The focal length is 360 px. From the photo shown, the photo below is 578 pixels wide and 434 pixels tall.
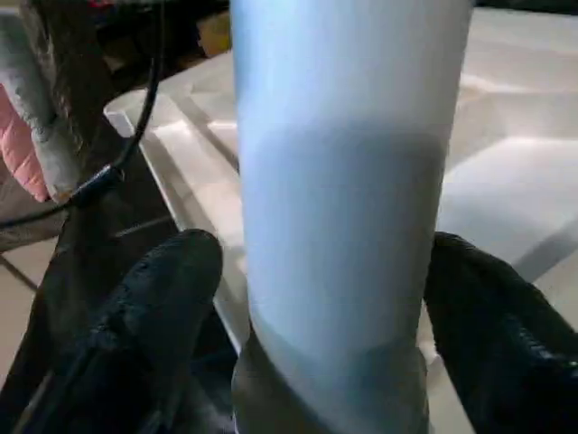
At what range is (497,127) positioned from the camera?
0.26 meters

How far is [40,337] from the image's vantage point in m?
0.22

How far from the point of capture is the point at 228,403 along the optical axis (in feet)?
0.56

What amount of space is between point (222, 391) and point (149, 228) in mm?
151

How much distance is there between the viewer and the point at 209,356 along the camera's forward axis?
19.1cm

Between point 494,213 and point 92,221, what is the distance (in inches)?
12.01

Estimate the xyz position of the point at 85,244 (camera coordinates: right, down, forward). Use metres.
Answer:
(-0.162, 0.018, 0.281)

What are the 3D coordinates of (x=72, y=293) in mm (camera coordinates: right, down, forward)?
(-149, 49, 244)

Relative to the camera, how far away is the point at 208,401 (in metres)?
0.17

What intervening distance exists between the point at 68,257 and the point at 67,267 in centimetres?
1.1

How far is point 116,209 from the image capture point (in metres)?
0.31

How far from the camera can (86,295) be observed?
0.24 m

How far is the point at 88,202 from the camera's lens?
0.32m
